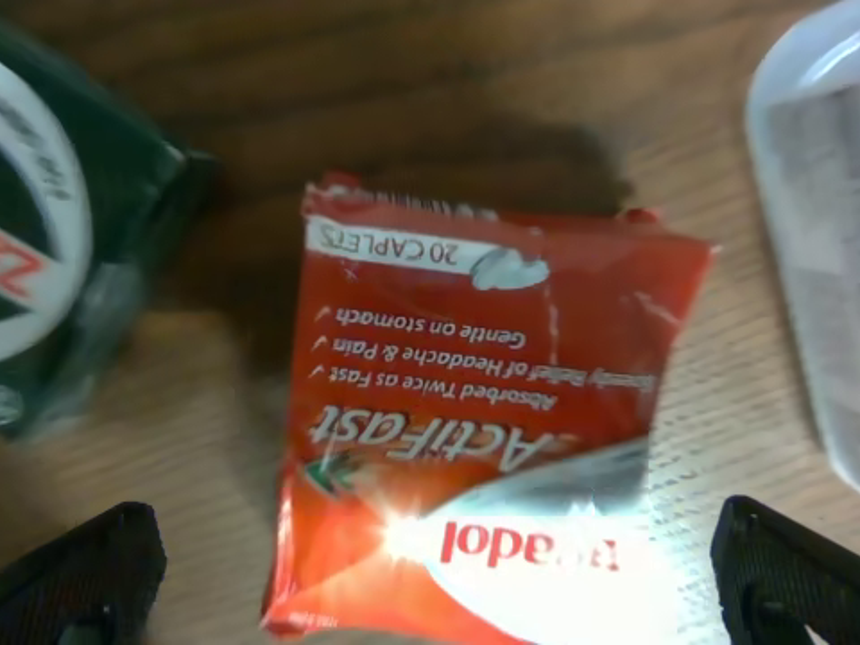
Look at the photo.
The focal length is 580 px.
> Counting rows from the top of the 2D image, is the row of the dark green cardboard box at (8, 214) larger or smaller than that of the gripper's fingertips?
Smaller
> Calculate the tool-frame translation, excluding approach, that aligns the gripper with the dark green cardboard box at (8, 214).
0.067m left; 0.047m up
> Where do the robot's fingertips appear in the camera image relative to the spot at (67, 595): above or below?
Above
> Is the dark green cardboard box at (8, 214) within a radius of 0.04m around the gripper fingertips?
No
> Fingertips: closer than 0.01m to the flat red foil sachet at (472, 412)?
No
